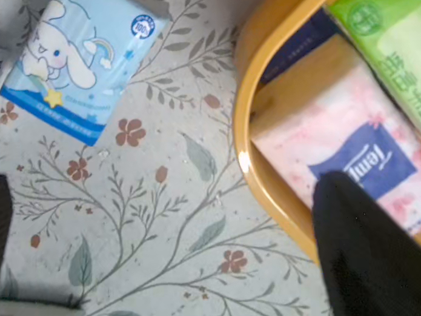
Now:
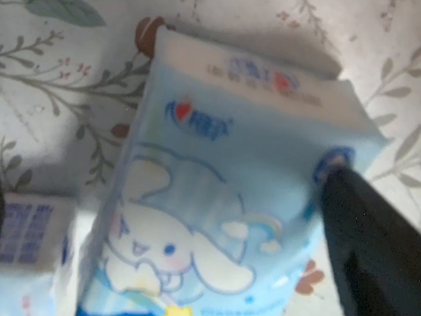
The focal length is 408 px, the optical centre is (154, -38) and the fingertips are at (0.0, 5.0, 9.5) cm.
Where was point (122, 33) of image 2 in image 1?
out of view
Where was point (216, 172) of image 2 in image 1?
[86, 13]
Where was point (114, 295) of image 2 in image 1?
[23, 77]
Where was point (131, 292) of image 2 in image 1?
[32, 76]
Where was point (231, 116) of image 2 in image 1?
out of view
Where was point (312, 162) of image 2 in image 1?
[131, 18]
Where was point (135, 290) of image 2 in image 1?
[34, 75]
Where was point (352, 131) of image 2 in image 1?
[157, 14]
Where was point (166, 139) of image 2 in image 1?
out of view
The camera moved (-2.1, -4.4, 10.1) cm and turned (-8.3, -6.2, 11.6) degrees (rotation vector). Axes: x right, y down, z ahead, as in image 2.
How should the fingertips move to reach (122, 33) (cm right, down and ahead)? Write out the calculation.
In image 1: out of view, so can't triangulate
Depth ~ 10.9 cm
Right of the camera = (x - centre x) * depth / focal length = (122 - 154) * 10.9 / 408 = -0.9 cm
Down from the camera = (y - centre y) * depth / focal length = (33 - (-38)) * 10.9 / 408 = 1.9 cm
Offset = (right, down, depth) - fingertips = (-0.9, 1.9, 10.9) - (0.0, 5.0, 9.5) = (-0.9, -3.1, 1.4) cm
Between the fingers? no
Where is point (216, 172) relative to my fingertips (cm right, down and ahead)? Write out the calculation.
In image 1: (86, 13)
Lens distortion: small
With the camera's turn undone = (86, 13) rotated by (8.3, 6.2, -11.6) degrees = (136, -38)
Parallax in y = -38 - 172 = -210 px
Pixels from centre = -38 - (-38) = 0 px
Depth = (focal length * move down - pixels from centre * move ahead) / parallax = (408 * (-4.4) - 0 * 10.1) / (-210) = (-1795.2 - 0) / (-210) = -1795.2 / (-210) = 8.5 cm
Right of the camera ~ 1.3 cm
Down from the camera ~ 4.1 cm
Offset = (right, down, depth) - fingertips = (1.3, 4.1, 8.5) - (0.0, 5.0, 9.5) = (1.3, -0.9, -1.0) cm
Between the fingers? maybe
